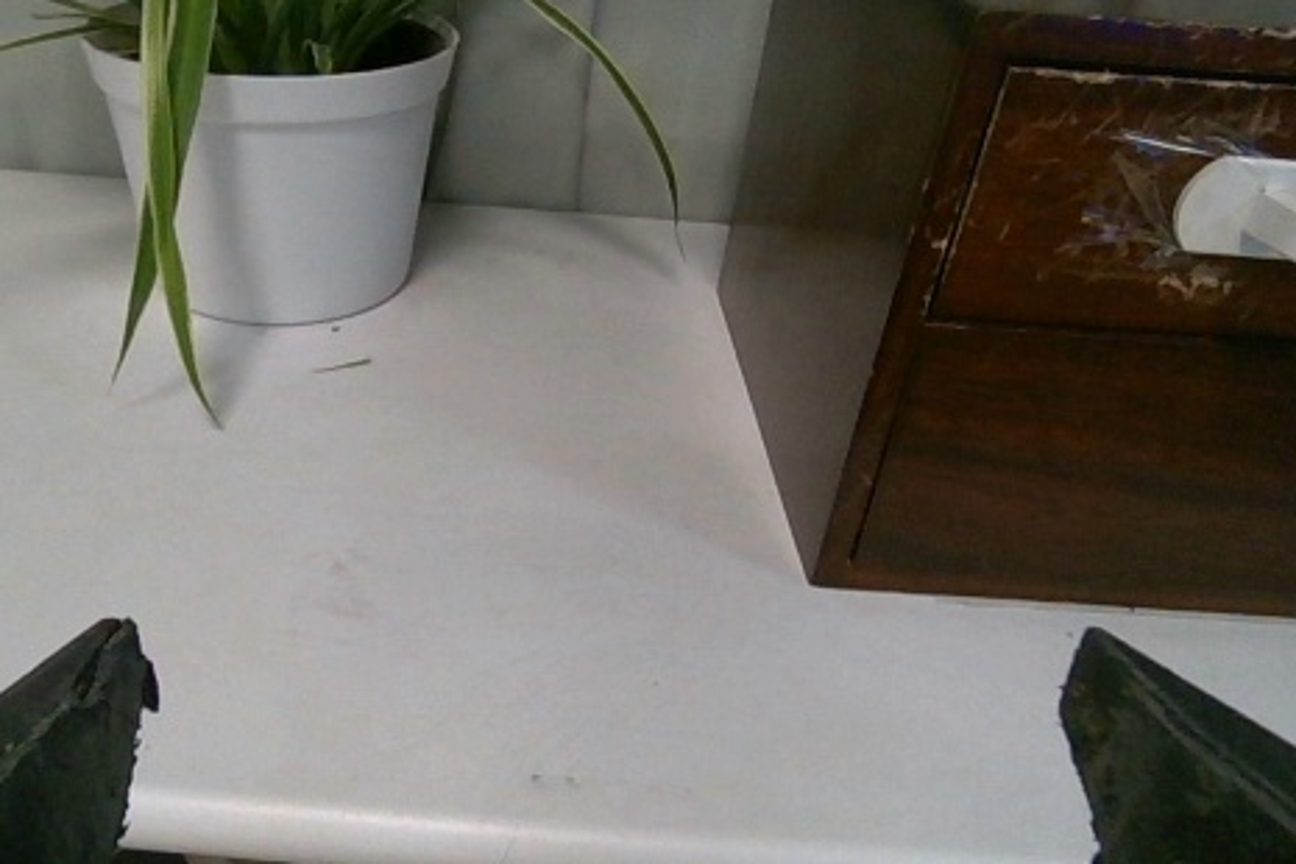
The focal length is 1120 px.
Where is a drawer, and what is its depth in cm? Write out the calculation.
Location: (1063, 243)
Opposite edges: (1156, 329), (1171, 76)
Size in the image = sqrt((1171 - 1156)^2 + (329 - 76)^2) = 253 px
Actual size: about 7.8 cm
Distance from the camera = focal length * actual size / size in the image = 1120 * 7.8 / 253 = 34.5 cm
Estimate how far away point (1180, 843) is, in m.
0.083
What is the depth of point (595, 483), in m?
0.465
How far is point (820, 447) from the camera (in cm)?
40.6
